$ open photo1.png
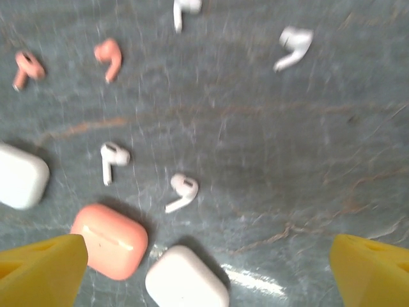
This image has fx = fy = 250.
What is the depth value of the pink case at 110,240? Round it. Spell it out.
eighteen centimetres
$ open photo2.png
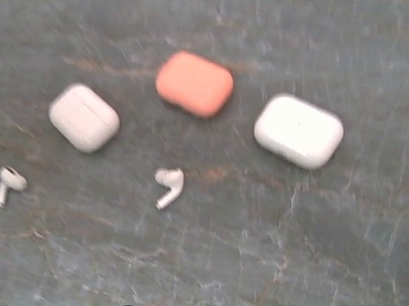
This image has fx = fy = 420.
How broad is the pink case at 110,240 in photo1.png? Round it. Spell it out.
six centimetres
